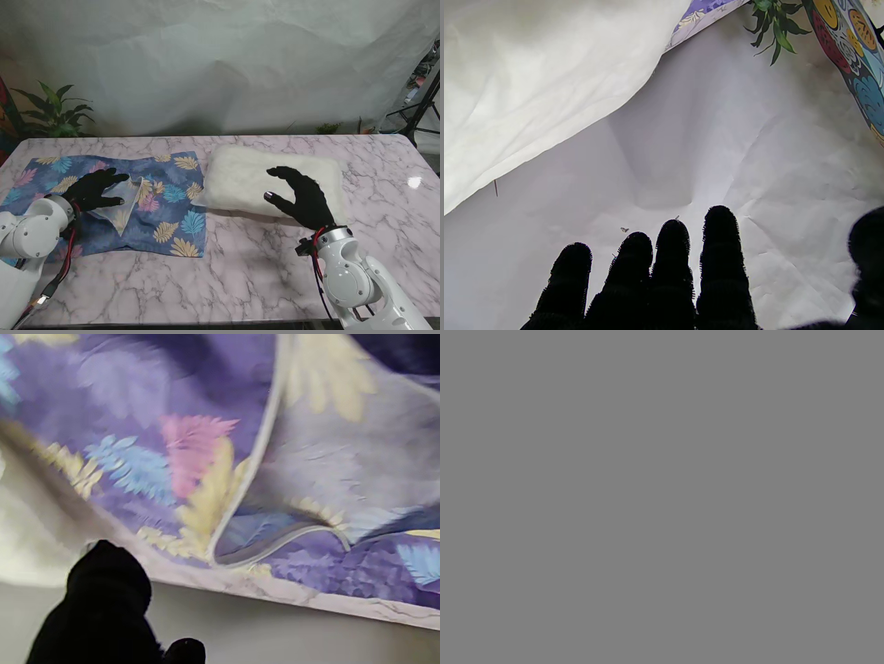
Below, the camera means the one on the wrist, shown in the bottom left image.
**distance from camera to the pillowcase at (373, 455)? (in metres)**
0.239 m

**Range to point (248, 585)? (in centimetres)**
52.4 cm

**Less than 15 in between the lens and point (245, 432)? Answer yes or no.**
Yes

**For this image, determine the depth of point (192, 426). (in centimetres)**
22.3 cm

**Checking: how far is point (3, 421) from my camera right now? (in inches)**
12.5 in

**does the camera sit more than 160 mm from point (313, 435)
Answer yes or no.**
Yes

